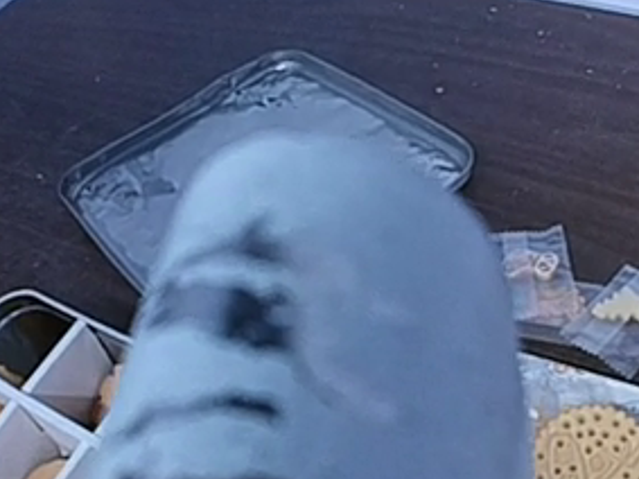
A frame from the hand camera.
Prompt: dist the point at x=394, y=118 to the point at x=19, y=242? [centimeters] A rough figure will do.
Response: 24 centimeters

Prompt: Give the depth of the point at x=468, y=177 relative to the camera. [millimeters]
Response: 405 millimeters

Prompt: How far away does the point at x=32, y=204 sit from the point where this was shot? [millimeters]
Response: 468 millimeters

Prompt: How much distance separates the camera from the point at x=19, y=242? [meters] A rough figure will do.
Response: 0.44 meters

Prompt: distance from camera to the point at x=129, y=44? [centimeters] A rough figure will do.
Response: 59 centimeters

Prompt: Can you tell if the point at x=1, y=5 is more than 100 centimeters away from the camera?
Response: no

